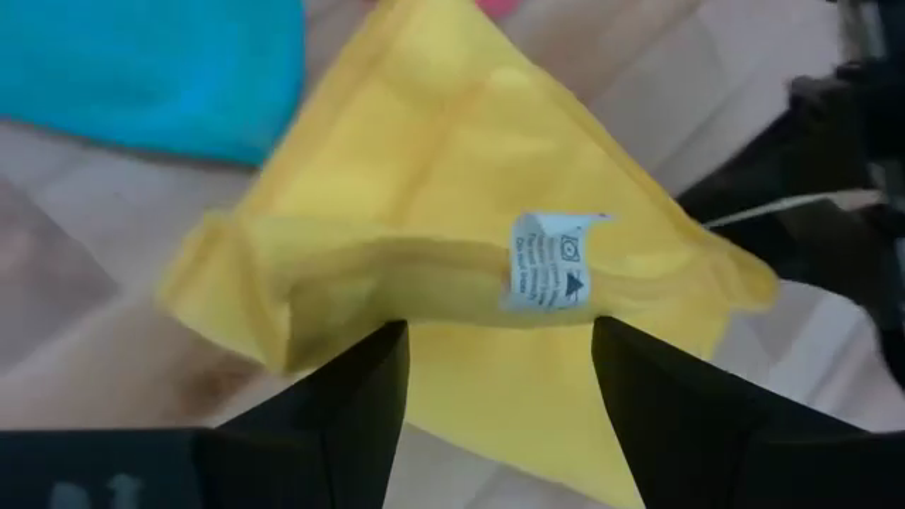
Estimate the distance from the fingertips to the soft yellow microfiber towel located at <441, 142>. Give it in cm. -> 7.3 cm
